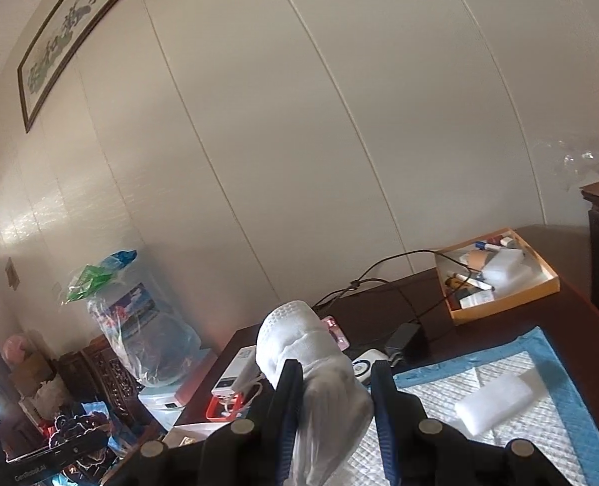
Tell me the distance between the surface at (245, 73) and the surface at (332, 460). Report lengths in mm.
839
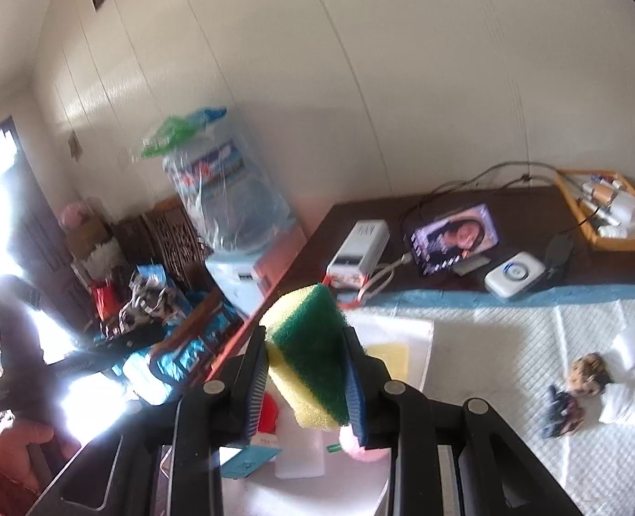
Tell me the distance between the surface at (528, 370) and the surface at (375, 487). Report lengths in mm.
209
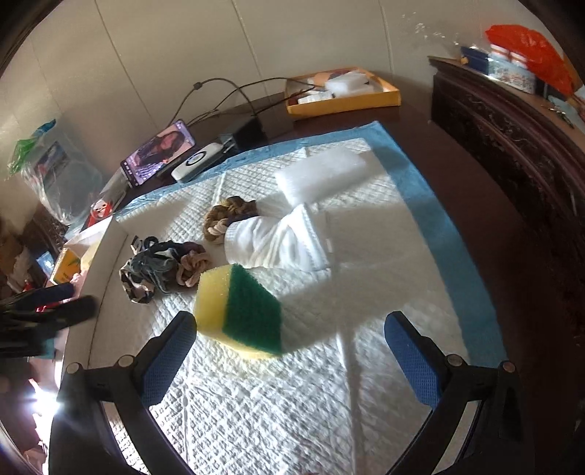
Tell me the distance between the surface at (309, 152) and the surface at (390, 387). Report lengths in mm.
272
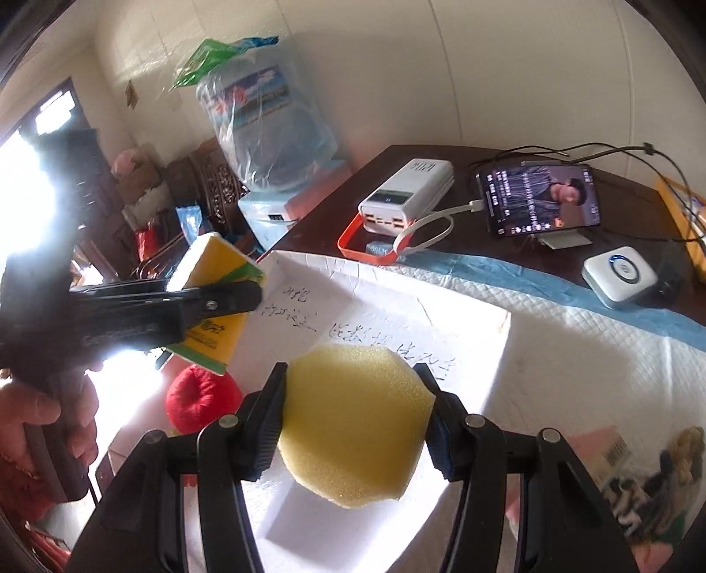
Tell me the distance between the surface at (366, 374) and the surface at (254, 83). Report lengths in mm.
646
